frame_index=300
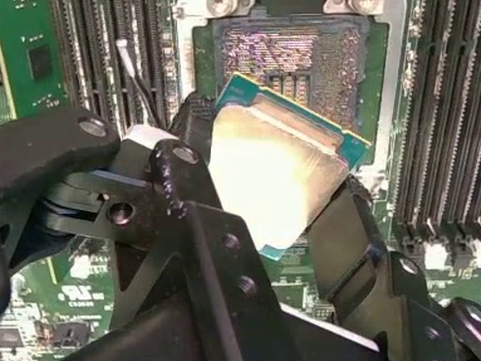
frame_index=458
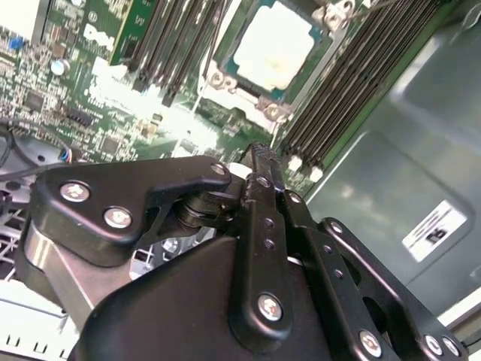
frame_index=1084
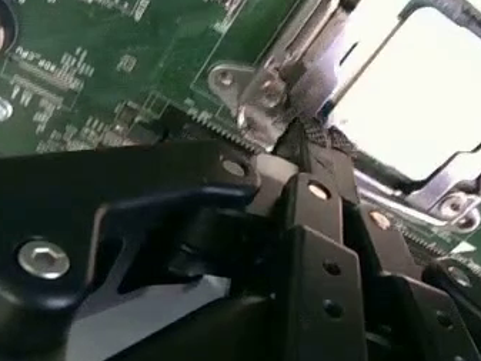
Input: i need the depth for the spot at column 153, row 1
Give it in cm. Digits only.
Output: 15.1
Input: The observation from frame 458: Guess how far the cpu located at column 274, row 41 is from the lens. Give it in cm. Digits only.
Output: 19.3
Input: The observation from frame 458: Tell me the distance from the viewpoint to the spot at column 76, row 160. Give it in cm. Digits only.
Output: 23.5
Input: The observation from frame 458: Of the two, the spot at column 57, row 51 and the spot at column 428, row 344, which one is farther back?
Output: spot at column 57, row 51
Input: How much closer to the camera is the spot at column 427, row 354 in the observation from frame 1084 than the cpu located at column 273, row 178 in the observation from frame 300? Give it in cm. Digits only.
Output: 6.1
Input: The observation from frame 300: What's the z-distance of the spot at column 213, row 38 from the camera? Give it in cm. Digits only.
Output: 16.6
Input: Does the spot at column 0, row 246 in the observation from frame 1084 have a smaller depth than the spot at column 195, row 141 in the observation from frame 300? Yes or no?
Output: Yes
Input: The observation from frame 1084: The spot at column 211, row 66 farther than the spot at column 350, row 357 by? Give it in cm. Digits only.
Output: 8.7
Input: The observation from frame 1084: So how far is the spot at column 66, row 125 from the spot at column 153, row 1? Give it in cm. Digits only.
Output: 4.9
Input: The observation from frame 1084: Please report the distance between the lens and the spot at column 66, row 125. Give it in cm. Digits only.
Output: 17.6
